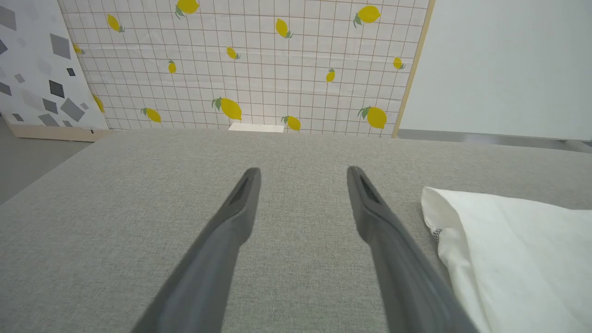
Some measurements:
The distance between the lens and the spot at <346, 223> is 243 millimeters.
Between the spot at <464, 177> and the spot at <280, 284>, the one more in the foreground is the spot at <280, 284>.
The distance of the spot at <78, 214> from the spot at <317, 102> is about 795 millimeters.
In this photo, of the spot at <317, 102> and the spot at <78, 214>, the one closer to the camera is the spot at <78, 214>.
